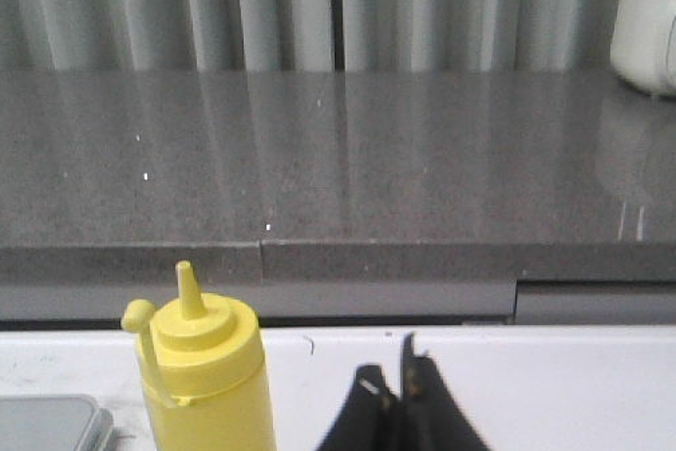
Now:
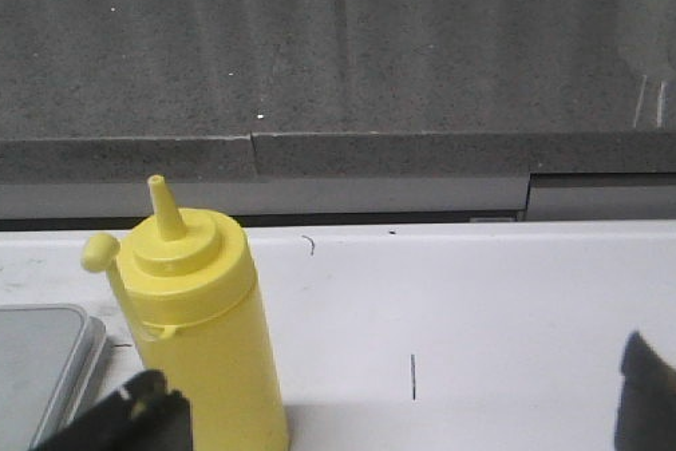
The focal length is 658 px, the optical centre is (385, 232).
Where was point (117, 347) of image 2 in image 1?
[122, 438]
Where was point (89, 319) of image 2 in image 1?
[98, 409]
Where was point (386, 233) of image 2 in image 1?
[382, 334]
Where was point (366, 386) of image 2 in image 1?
out of view
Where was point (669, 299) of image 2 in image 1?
[653, 400]
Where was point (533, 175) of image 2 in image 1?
[519, 282]
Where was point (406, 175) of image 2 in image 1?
[401, 283]
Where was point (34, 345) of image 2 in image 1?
[44, 433]
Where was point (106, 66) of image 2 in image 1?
[130, 184]
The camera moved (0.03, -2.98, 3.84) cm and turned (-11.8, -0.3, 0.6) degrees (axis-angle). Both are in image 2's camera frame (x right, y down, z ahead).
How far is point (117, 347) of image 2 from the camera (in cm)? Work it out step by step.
Same point in image 1: (122, 438)
Lens distortion: small
With the camera's turn undone = (122, 438) rotated by (11.8, 0.3, -0.6) degrees = (138, 299)
Shift in y = 299 - 347 = -48 px
Pixels from centre = 299 - 232 = 67 px
Depth = (focal length * move down - pixels from centre * move ahead) / shift = (658 * (-2.98) - 67 * 3.84) / (-48) = (-1960.84 - 257.28) / (-48) = -2218.12 / (-48) = 46.2 cm
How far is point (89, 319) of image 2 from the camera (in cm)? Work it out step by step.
Same point in image 1: (98, 409)
Lens distortion: small
With the camera's turn undone = (98, 409) rotated by (11.8, 0.3, -0.6) degrees = (113, 272)
Shift in y = 272 - 319 = -47 px
Pixels from centre = 272 - 232 = 40 px
Depth = (focal length * move down - pixels from centre * move ahead) / shift = (658 * (-2.98) - 40 * 3.84) / (-47) = (-1960.84 - 153.6) / (-47) = -2114.44 / (-47) = 45.0 cm
